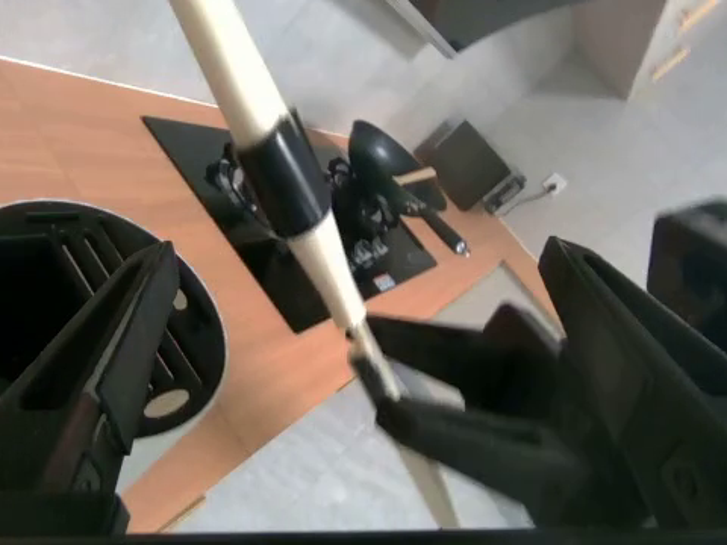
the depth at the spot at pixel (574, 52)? about 1.9 meters
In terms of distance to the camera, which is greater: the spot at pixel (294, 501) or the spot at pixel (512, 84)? the spot at pixel (512, 84)
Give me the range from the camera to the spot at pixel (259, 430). about 0.5 meters
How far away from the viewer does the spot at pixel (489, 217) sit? about 2.0 meters
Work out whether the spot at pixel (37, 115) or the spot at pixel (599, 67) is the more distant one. the spot at pixel (599, 67)
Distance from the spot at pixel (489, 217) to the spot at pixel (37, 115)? about 1.7 meters
